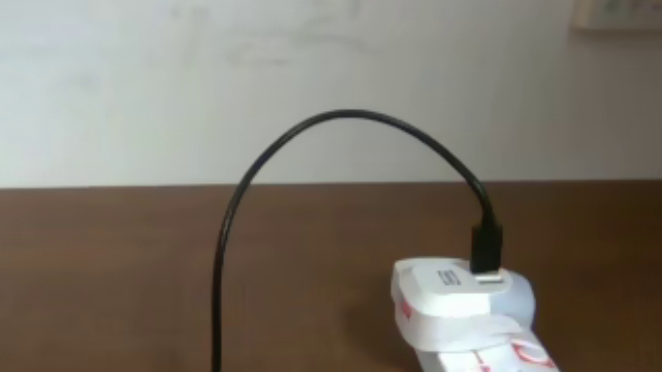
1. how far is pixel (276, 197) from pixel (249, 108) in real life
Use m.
Around 0.082 m
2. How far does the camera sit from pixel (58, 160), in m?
Around 0.584 m
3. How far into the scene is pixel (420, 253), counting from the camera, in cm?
Around 53.1 cm
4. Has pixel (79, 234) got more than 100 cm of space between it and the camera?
No
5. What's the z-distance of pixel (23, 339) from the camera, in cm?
Around 38.4 cm
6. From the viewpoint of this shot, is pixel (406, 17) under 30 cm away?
No
